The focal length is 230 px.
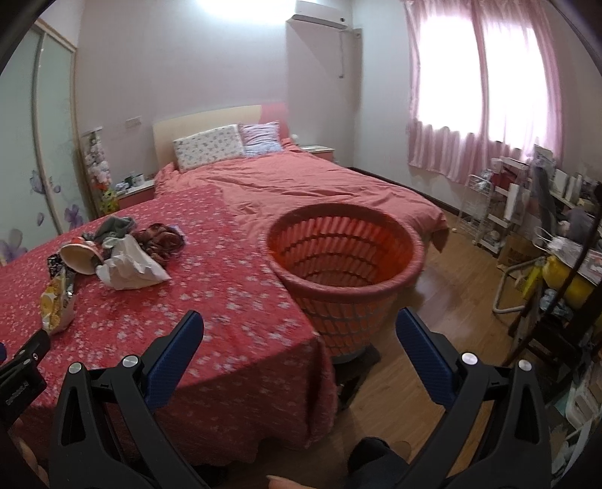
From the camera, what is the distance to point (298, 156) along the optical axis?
203.0 cm

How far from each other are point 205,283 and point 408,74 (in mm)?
2889

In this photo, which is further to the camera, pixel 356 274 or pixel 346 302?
pixel 356 274

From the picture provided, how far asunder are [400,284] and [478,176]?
6.774 feet

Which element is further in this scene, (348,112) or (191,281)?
(348,112)

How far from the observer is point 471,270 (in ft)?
4.25

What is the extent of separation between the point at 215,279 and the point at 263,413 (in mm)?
178

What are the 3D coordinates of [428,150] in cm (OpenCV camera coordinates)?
(135.5, -101.0, 207.0)

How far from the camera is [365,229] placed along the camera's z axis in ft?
1.56

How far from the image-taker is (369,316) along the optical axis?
11.90 inches

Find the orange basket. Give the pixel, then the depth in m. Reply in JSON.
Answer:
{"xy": [344, 278], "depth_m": 0.544}

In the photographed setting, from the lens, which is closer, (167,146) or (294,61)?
(167,146)

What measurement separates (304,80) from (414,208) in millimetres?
2218

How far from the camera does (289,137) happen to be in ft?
7.82

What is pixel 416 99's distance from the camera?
192.2 cm

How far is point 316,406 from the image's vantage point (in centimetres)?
25.8

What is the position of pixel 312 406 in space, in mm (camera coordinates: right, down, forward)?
(13, 221, 261)

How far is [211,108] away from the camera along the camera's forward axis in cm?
193.7
